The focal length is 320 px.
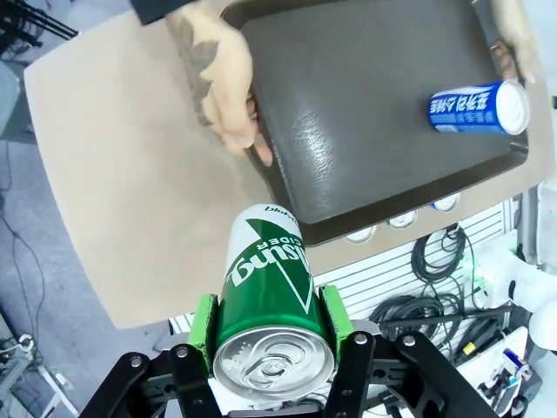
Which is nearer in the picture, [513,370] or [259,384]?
[259,384]

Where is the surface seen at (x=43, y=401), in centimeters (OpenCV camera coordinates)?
(-187.6, 150.7, 166.4)

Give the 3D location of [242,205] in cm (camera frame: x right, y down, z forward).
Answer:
(-6.3, -1.3, 55.7)

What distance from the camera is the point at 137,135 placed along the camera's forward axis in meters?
0.509

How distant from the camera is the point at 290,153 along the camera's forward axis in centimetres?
34.6

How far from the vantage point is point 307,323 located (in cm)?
12.1

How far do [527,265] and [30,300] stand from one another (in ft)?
7.889

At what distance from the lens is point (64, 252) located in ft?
4.664

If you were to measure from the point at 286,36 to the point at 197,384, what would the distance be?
0.336 metres

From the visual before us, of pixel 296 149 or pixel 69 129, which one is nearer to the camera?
pixel 296 149

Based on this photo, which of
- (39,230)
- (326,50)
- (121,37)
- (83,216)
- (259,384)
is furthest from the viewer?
(39,230)

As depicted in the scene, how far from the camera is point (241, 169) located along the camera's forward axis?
0.542m

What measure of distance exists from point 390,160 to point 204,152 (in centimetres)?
31.6

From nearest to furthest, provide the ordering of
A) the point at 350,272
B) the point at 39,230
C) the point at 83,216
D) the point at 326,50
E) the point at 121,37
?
1. the point at 326,50
2. the point at 121,37
3. the point at 83,216
4. the point at 350,272
5. the point at 39,230

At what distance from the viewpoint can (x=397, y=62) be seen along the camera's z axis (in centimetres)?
32.6

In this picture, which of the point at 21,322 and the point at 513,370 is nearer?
the point at 513,370

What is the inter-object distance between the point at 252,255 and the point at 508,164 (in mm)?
397

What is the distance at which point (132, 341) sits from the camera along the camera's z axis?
157.9 centimetres

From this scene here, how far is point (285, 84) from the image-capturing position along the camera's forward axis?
1.070ft

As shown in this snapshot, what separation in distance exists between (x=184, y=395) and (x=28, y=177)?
71.36 inches

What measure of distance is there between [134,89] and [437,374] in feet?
1.880

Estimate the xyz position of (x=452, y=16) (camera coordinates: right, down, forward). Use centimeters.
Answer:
(23.2, -25.8, 31.3)

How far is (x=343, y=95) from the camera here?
1.094 feet
